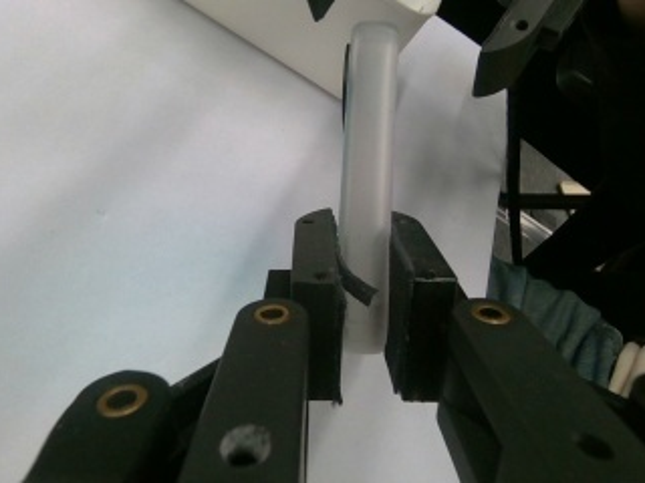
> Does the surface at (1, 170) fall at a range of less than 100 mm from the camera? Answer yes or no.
no
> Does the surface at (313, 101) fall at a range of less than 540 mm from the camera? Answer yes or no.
yes
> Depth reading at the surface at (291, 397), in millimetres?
54
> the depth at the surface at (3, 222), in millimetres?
206
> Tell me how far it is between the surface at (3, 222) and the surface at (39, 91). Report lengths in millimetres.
86
